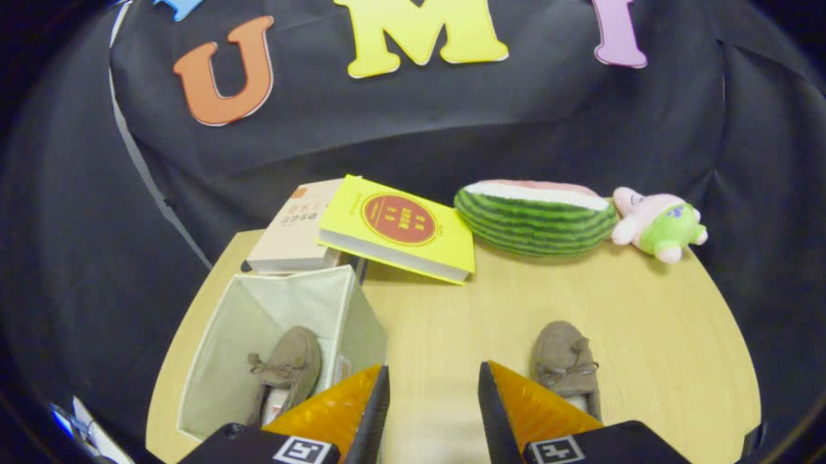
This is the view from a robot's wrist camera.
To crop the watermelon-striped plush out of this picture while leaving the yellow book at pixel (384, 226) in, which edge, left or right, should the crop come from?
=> right
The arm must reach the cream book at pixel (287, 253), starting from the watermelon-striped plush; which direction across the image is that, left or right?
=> left
